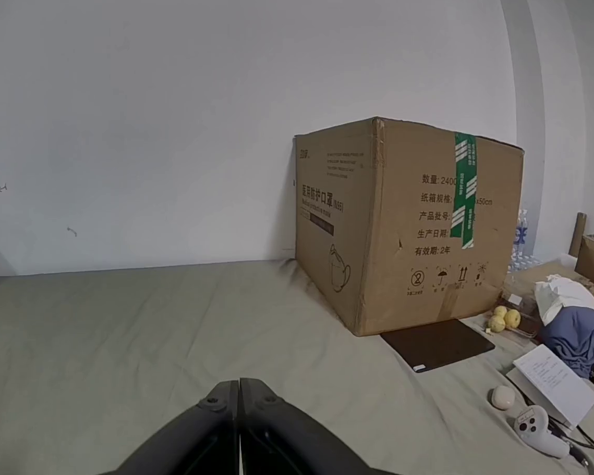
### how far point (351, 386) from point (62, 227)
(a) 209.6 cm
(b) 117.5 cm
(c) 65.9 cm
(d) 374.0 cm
(b) 117.5 cm

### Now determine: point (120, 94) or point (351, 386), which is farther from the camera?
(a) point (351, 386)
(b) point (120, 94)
(b) point (120, 94)

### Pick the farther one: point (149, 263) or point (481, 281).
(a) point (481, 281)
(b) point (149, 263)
(b) point (149, 263)

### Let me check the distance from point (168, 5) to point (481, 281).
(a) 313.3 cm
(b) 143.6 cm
(b) 143.6 cm

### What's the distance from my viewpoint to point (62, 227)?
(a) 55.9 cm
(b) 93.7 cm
(b) 93.7 cm

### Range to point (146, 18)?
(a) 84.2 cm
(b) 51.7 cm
(a) 84.2 cm

